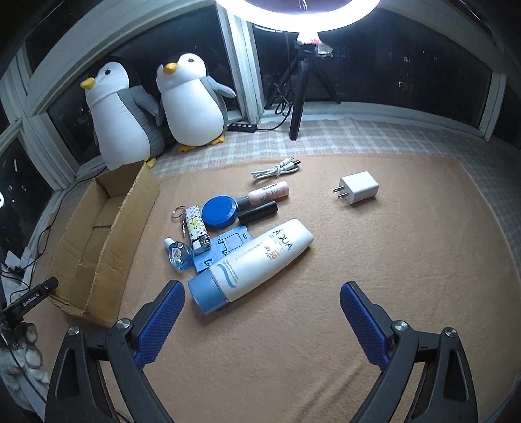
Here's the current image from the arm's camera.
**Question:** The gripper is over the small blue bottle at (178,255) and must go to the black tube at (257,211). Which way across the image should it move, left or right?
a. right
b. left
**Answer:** a.

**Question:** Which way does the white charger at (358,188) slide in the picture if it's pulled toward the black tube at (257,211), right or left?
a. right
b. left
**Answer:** b.

